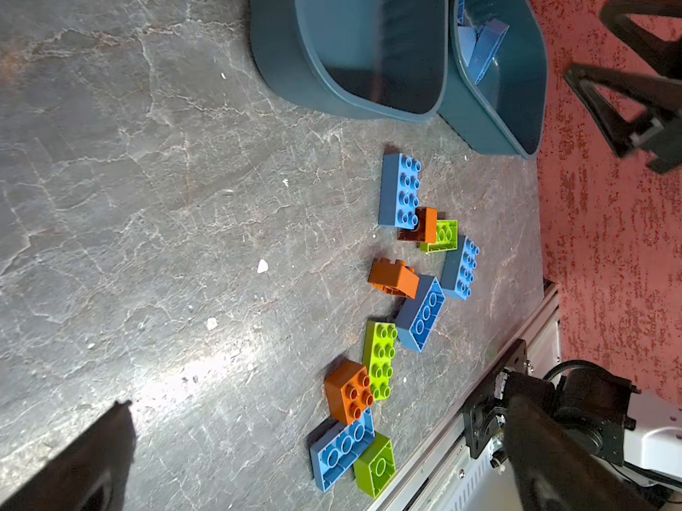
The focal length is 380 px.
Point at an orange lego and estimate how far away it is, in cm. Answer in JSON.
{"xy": [348, 394], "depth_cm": 29.7}
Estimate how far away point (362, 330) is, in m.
0.344
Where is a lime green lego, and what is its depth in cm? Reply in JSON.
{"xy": [375, 466], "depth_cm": 32.4}
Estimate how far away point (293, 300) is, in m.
0.286
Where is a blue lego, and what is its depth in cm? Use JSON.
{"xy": [420, 312], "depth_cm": 37.0}
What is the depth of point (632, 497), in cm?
6.4
